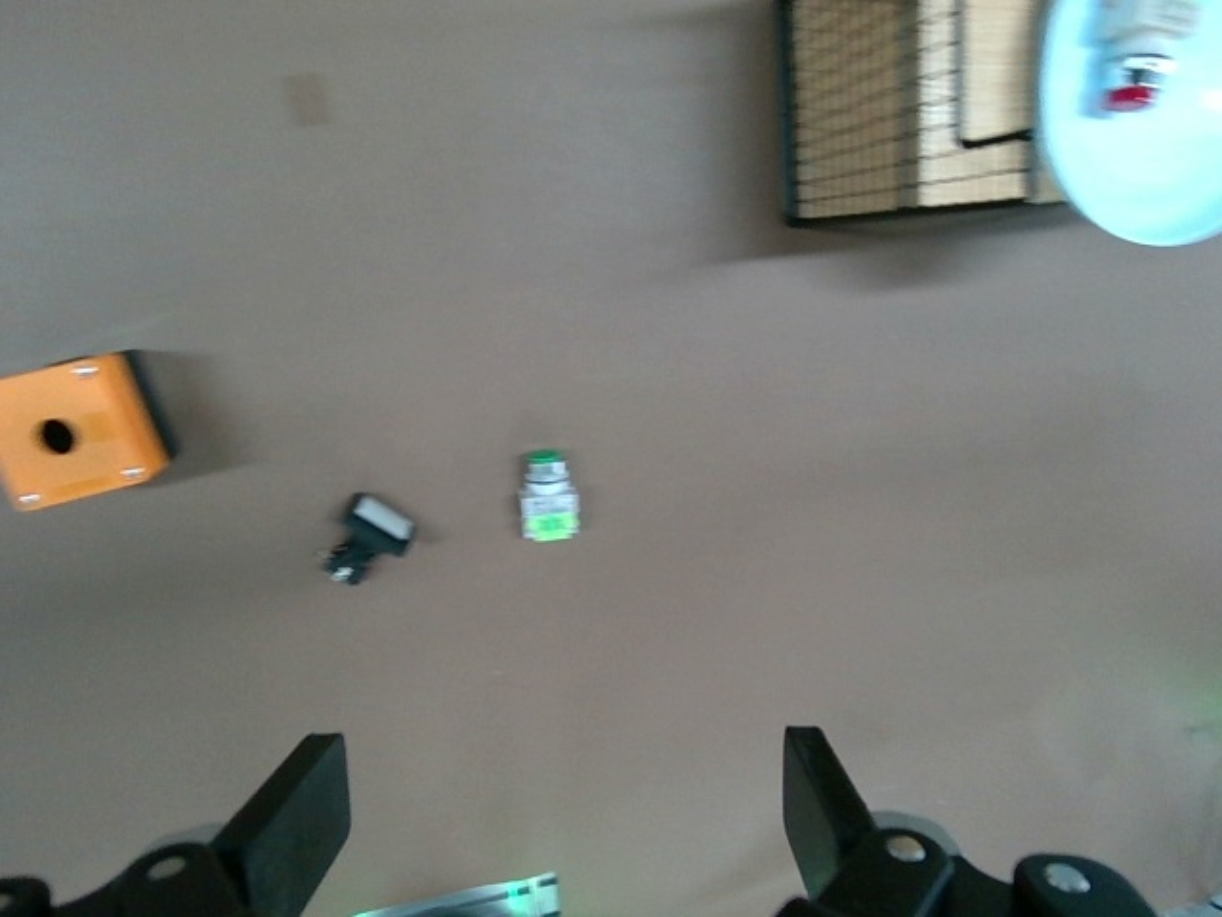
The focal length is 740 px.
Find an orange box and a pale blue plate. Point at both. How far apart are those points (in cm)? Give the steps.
Orange box: pixel (79, 421), depth ≈ 43.0 cm
Pale blue plate: pixel (1138, 170), depth ≈ 42.0 cm
Offset in the image plane ≈ 63.1 cm
Depth offset = 43.0 - 42.0 = 1.0 cm
Straight-line distance = √(offset in the image plane² + depth offset²) = √(63.1² + 1.0²) = 63.1 cm
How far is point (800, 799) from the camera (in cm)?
13.4
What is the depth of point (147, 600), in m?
0.53
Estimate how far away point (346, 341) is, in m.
0.51
